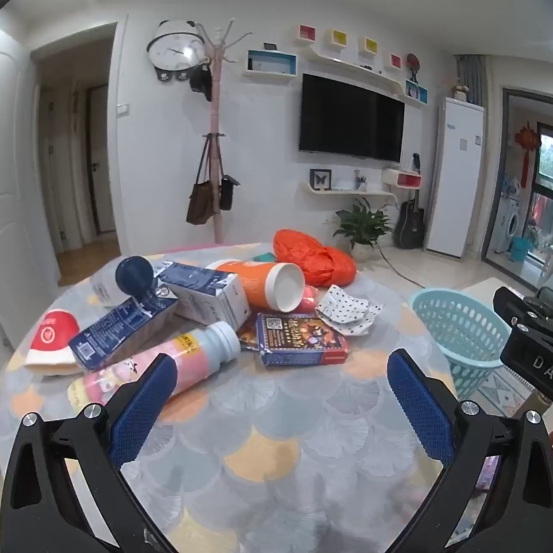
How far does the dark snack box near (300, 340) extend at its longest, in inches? Around 3.5 in.
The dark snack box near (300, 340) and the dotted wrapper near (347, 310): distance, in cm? Around 7.8 cm.
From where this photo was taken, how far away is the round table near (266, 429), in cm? Around 18.6 cm.
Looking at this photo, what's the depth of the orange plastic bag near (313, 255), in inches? Around 14.4 in.
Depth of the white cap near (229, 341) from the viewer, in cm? Around 22.9 cm.
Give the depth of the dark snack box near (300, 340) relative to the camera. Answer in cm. Around 25.0 cm.
